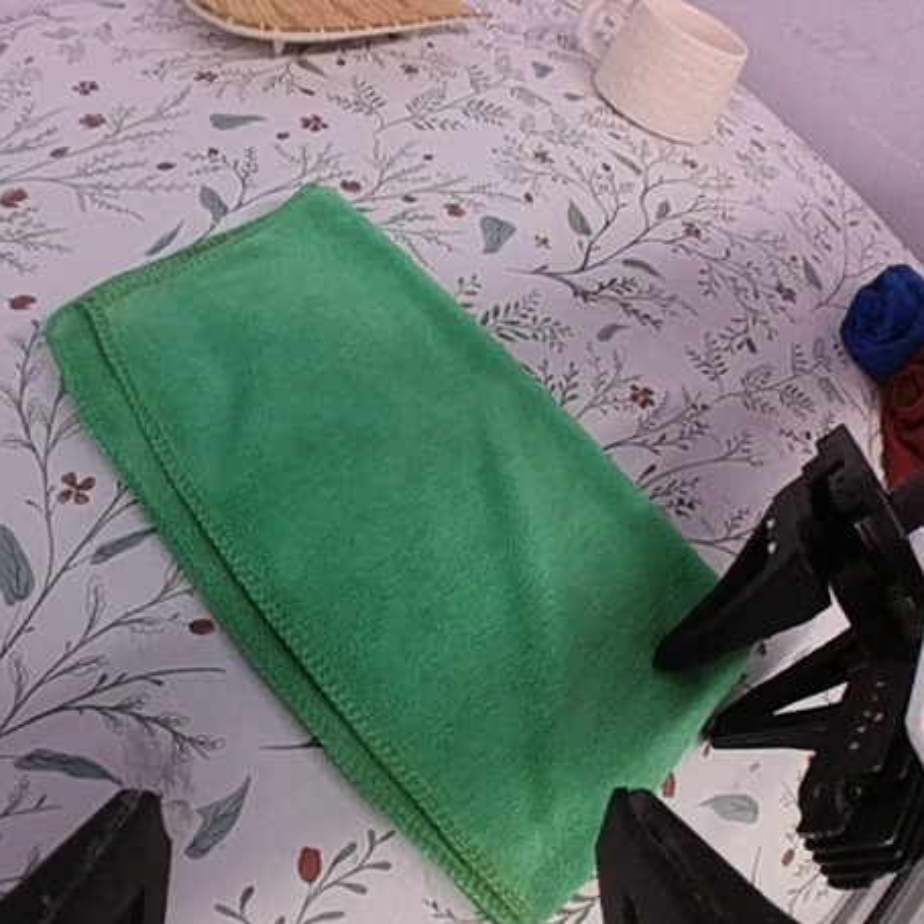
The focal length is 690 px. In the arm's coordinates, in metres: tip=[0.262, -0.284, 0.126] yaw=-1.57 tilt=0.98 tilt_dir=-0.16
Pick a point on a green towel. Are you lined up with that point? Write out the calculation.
Green towel: pixel (422, 550)
Spot straight below the gripper: (298, 830)
Error right in the picture ~ 0.037 m
Error up in the picture ~ 0.094 m
Picture right, in the arm's axes = (cos(yaw), sin(yaw)) = (cos(-1.57), sin(-1.57)) = (0.001, -1.000)
Picture up, in the arm's axes = (-sin(yaw), cos(yaw)) = (1.000, 0.001)
Move = error right * picture right + error up * picture up = 0.037 * (0.001, -1.000) + 0.094 * (1.000, 0.001) = (0.094, -0.037) m
New position = tip + move = (0.262, -0.284) + (0.094, -0.037) = (0.356, -0.321) m
Length of the move = sqrt(0.094**2 + (-0.037)**2) = 0.101 m
Lined up (within 0.02 m)? 0.101 >= 0.02, so no
